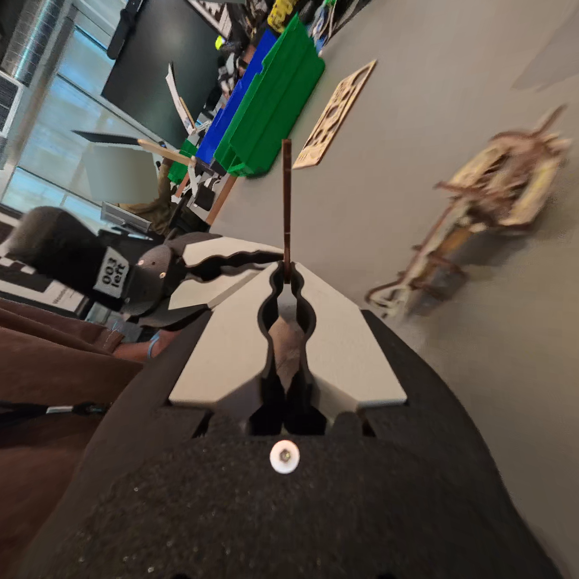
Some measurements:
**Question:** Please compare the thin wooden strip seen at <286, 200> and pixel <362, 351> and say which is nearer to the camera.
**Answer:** Pixel <362, 351>.

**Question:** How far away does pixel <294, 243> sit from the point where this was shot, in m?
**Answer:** 0.331 m.

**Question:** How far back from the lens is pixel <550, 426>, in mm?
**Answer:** 100 mm.

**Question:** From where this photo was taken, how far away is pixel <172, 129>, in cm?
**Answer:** 328.2 cm.

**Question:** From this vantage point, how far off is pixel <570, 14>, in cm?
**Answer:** 16.1 cm.

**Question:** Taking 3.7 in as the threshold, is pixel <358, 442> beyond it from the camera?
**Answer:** No.

